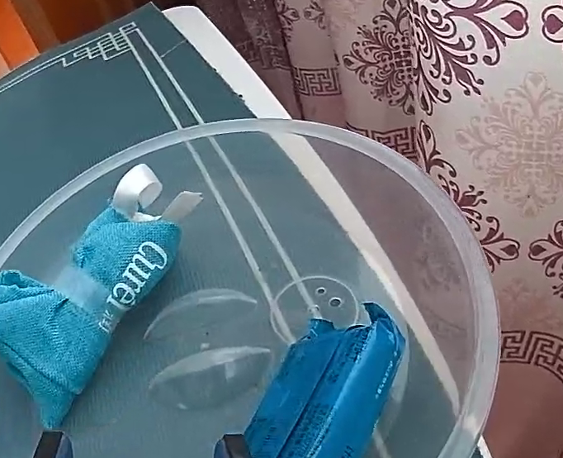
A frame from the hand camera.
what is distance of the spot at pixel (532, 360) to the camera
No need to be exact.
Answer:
It's roughly 41 cm from the lens.
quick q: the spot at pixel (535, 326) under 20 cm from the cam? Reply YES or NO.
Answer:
NO
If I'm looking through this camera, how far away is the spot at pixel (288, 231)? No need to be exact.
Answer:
I'd estimate 24 cm.
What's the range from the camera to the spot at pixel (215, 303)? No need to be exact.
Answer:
Depth: 22 cm.
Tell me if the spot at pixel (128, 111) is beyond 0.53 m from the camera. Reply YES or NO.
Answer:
NO
